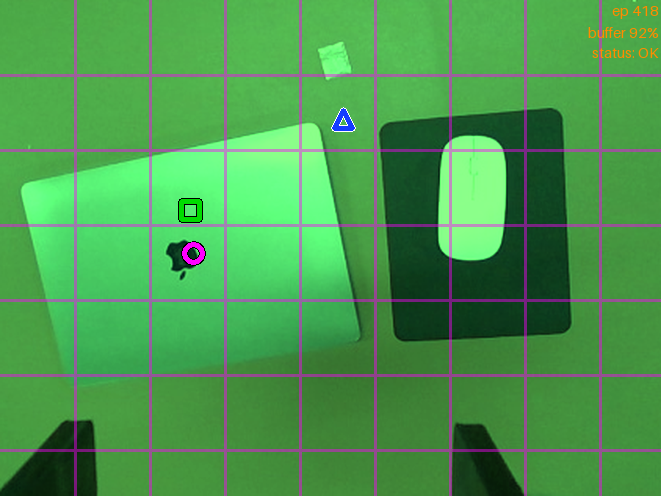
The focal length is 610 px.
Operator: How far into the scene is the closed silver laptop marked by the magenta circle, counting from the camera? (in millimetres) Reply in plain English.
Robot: The range from the camera to the closed silver laptop marked by the magenta circle is 577 mm.
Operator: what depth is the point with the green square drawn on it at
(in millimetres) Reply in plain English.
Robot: The point with the green square drawn on it lies at roughly 570 mm from the camera.
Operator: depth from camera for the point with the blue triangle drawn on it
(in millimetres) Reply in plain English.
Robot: The point with the blue triangle drawn on it sits 556 mm from the camera.
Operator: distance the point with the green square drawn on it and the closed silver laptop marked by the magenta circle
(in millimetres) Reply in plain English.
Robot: The closed silver laptop marked by the magenta circle lies at a distance from the point with the green square drawn on it of about 41 mm.
